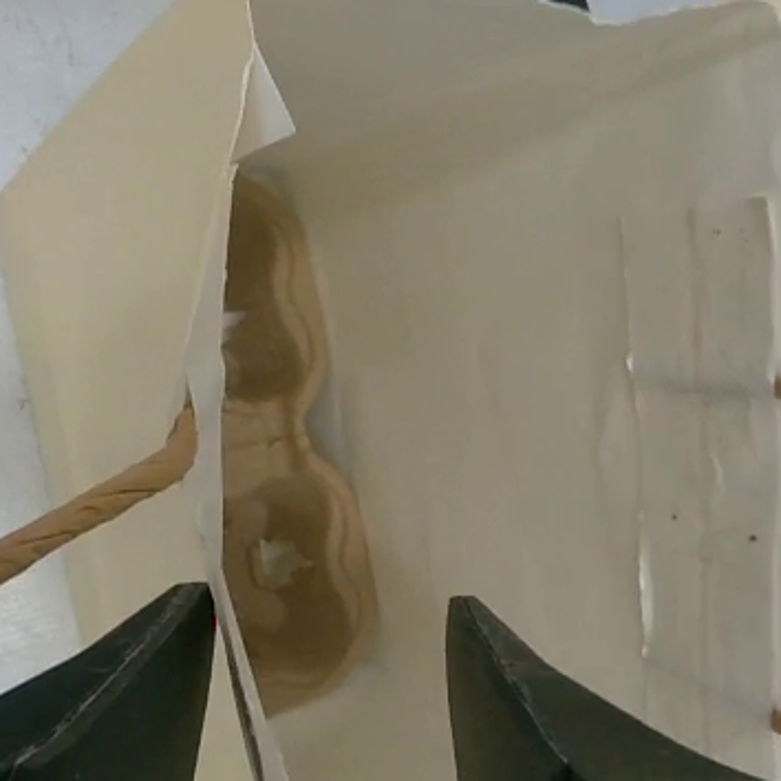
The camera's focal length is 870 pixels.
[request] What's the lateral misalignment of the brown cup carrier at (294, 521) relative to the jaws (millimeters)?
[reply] left 23
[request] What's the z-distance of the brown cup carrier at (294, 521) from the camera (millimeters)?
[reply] 365
